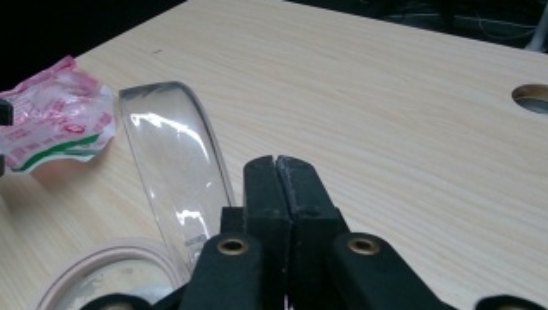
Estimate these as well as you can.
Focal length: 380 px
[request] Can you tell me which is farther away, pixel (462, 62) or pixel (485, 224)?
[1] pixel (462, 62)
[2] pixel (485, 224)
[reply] 1
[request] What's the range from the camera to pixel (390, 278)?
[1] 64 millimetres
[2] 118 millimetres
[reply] 1
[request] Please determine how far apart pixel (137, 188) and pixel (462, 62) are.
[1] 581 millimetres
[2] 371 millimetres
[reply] 2
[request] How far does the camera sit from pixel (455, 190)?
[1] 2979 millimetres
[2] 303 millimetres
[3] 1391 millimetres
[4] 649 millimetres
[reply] 2
